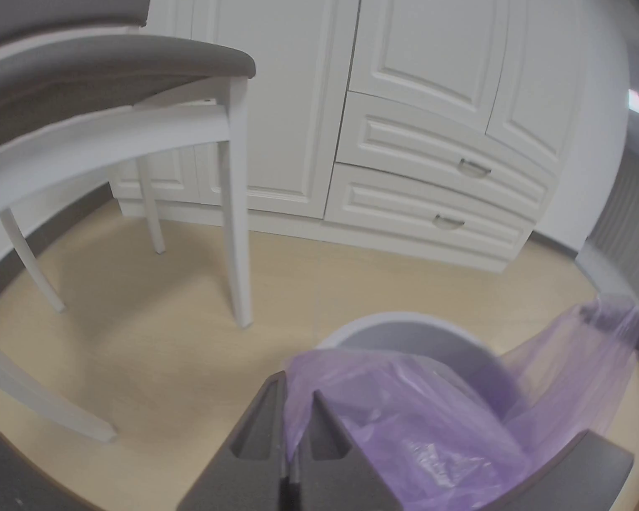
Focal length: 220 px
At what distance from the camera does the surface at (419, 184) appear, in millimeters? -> Depth: 587 millimeters.
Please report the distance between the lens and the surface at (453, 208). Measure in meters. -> Roughly 0.623 meters.
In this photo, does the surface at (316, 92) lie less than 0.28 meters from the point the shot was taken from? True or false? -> false
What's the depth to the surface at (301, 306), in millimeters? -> Its depth is about 485 millimeters.
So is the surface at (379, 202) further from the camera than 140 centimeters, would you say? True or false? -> false
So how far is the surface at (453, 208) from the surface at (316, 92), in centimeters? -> Roughly 51.1 centimeters in a straight line.
